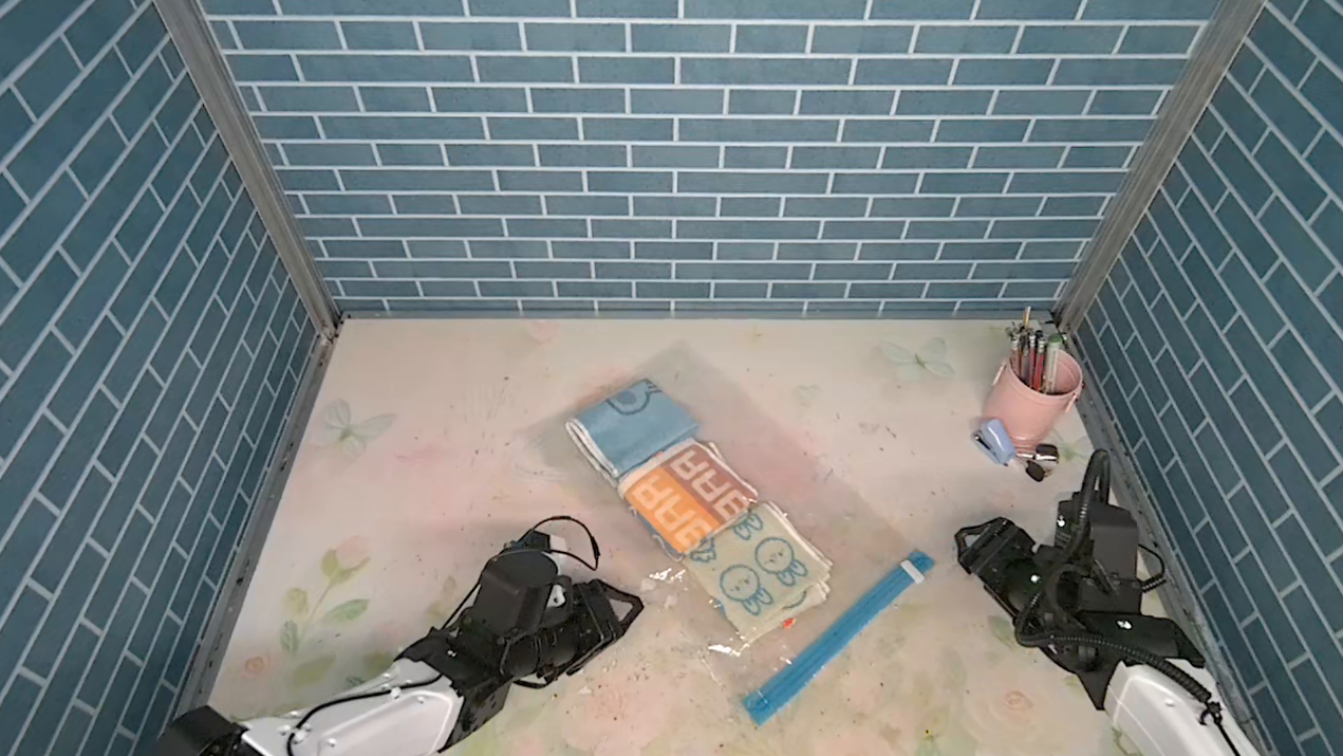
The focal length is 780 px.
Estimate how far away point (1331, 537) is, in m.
0.779
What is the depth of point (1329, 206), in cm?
78.1
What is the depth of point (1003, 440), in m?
1.051
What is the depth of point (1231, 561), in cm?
92.5
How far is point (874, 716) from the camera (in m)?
0.853
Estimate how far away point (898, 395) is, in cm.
114.6
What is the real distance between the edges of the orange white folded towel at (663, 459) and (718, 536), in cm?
12.2
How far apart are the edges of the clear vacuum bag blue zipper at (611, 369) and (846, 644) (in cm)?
50.3
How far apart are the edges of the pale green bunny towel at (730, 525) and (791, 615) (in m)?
0.128
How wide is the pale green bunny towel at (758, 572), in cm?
14.2
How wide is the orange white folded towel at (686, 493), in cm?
14.6
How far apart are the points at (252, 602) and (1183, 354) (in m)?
1.210
